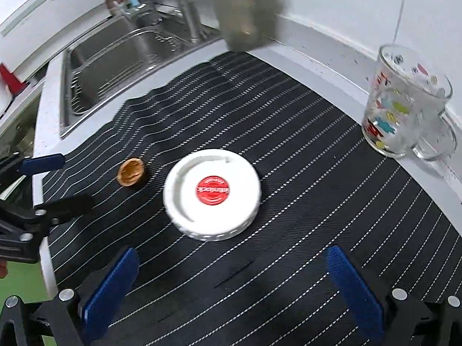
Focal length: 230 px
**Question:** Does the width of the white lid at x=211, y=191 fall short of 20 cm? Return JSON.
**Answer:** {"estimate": true}

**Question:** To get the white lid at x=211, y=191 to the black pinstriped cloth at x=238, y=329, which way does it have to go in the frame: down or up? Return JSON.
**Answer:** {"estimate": "down"}

